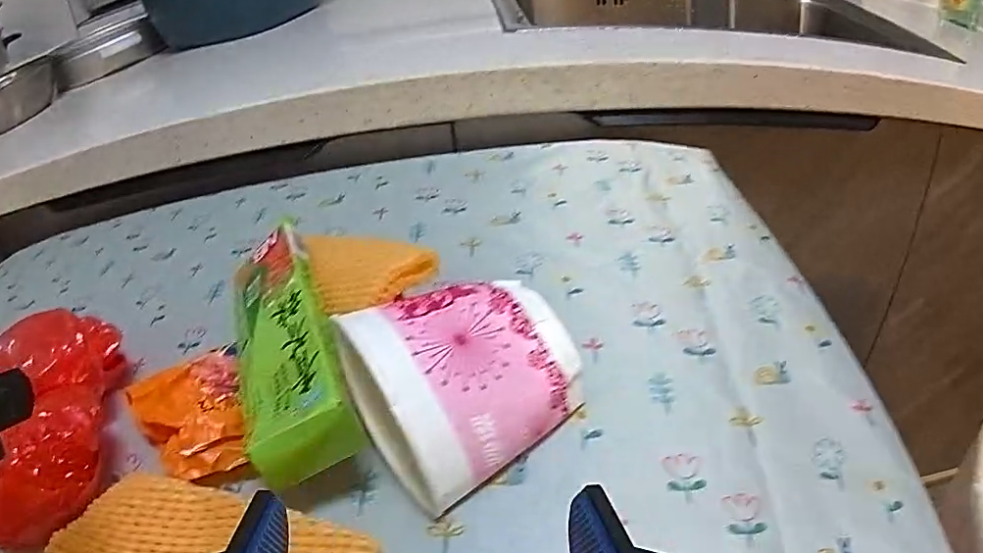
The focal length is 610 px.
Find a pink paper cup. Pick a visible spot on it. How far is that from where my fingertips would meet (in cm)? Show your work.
Where the fingertips would meet: pixel (432, 520), depth ≈ 12.9 cm
Pink paper cup: pixel (465, 373), depth ≈ 22.8 cm
Forward = object depth − fingertip depth = 22.8 − 12.9 = 9.9 cm
Right of the fingertips ≈ 1.3 cm
Down from the fingertips ≈ -2.9 cm
Straight-line distance = √(forward² + right² + down²) = √(9.9² + 1.3² + (-2.9)²) = 10.4 cm
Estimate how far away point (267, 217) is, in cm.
44.1
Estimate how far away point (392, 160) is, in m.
0.478
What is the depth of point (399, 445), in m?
0.243
